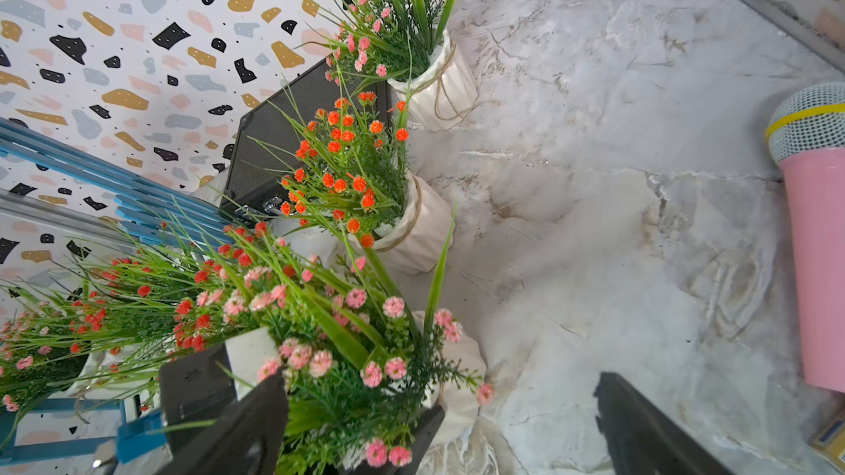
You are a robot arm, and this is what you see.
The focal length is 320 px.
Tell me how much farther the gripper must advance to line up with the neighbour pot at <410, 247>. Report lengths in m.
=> 0.192 m.
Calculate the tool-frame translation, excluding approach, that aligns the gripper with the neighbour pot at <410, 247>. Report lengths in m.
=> 0.033 m left and 0.078 m down.
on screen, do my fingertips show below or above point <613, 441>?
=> Above.
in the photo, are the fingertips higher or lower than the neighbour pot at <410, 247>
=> Lower.
